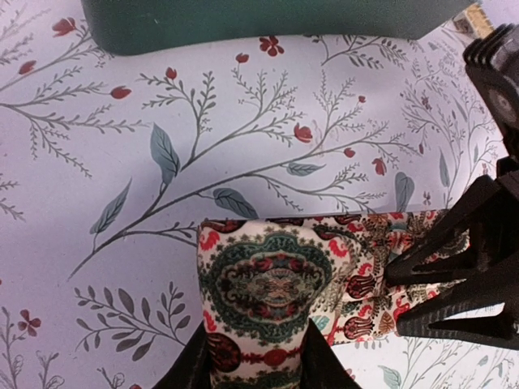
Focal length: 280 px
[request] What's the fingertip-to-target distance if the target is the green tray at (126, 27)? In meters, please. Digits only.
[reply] 0.136
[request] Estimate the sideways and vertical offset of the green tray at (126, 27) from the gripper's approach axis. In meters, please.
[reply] left by 0.058, up by 0.109
